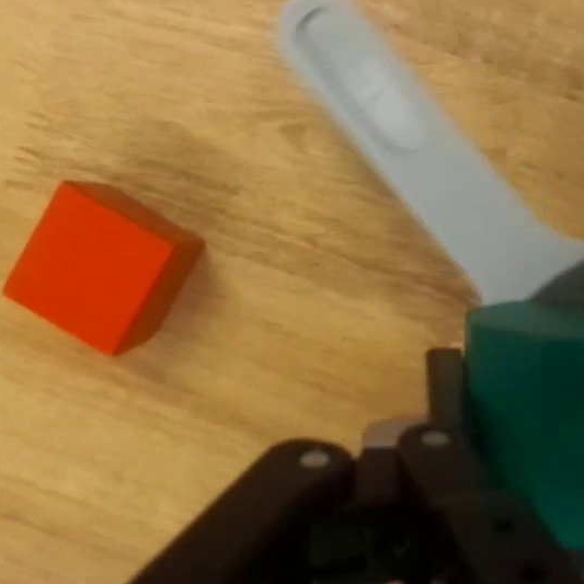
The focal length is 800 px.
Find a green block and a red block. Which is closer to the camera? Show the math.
Green block: at (577, 402), depth ≈ 13.7 cm
Red block: at (83, 264), depth ≈ 19.6 cm
Comparison: 13.7 < 19.6
Answer: green block
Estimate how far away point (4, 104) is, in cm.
22.0
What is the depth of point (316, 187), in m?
0.222
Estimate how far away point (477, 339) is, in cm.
14.4
